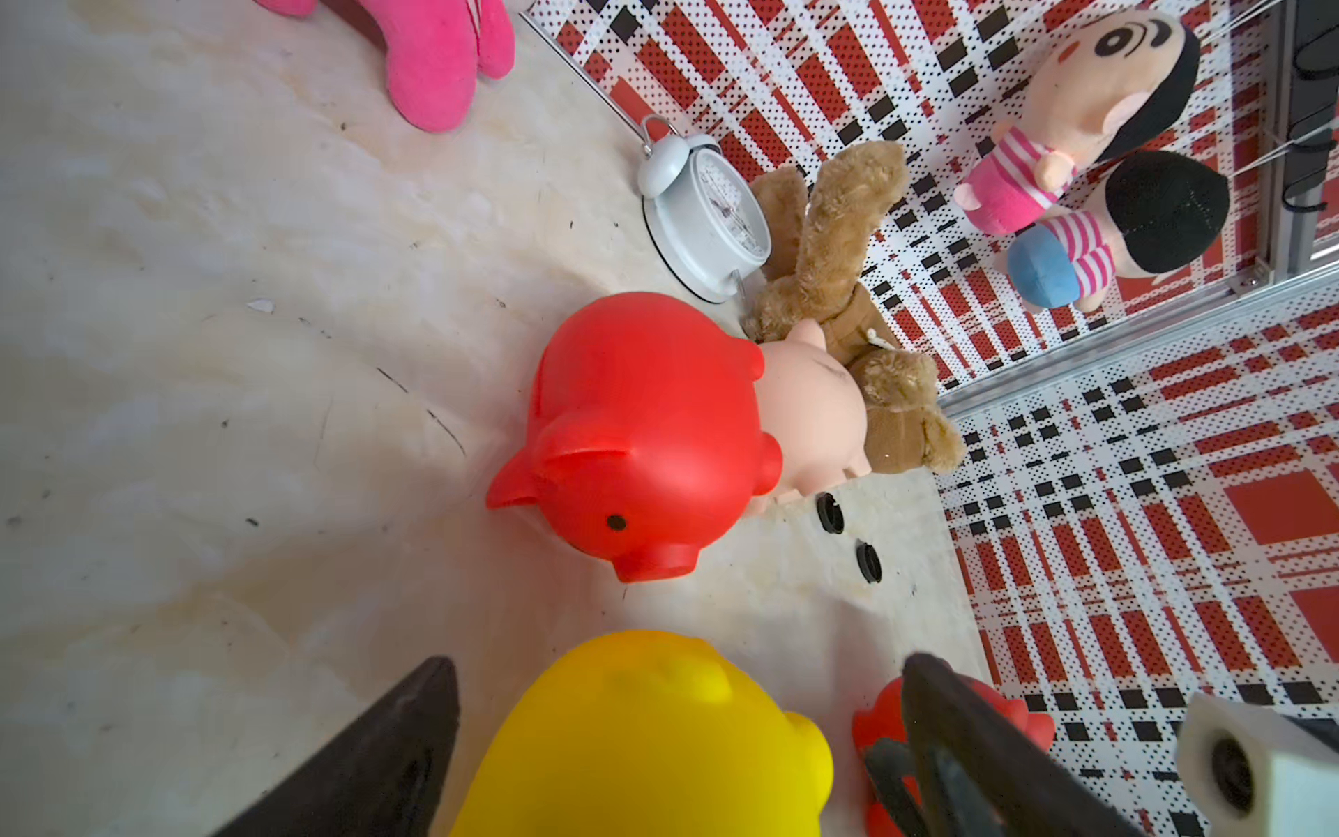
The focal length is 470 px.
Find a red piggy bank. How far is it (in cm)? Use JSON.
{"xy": [644, 463], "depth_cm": 16.7}
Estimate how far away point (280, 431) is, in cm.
16.2
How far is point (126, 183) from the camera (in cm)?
15.6
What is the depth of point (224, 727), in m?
0.129
